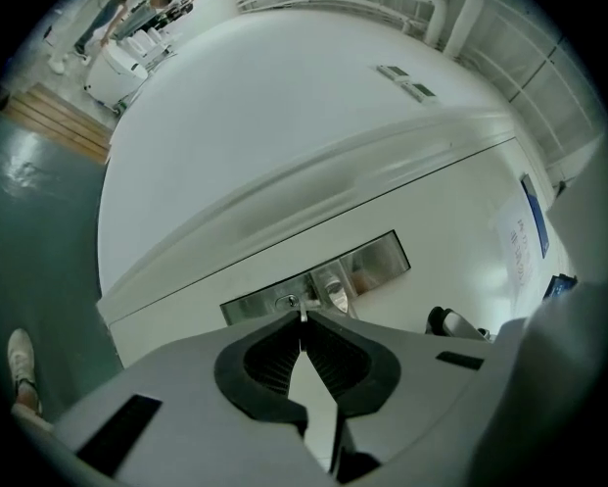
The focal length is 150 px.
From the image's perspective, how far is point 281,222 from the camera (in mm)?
237

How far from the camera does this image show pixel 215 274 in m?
0.250

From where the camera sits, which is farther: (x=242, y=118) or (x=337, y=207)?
(x=242, y=118)

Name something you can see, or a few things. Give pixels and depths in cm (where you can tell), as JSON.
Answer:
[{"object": "steel lock plate", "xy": [317, 280], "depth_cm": 22.1}, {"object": "shiny fitting", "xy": [335, 288]}, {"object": "small keyhole", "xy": [285, 302], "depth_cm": 22.6}]

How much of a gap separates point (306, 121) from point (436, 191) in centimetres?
29.3

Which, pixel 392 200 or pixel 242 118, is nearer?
pixel 392 200

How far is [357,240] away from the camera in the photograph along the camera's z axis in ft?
0.740

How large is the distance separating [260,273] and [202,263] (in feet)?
0.406

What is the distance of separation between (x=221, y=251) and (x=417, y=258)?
0.340 meters

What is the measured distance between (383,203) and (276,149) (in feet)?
0.703

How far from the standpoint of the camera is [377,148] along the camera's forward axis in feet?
0.708

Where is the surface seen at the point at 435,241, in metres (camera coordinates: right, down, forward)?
(0.232, -0.002, 0.213)

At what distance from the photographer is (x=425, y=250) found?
21.4cm

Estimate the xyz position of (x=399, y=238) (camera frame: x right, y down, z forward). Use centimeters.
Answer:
(15.9, -0.8, 22.1)

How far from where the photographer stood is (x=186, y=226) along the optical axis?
239mm

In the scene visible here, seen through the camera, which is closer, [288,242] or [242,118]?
[288,242]

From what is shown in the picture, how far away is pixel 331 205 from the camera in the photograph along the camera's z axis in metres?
0.234

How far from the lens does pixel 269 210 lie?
9.17 inches
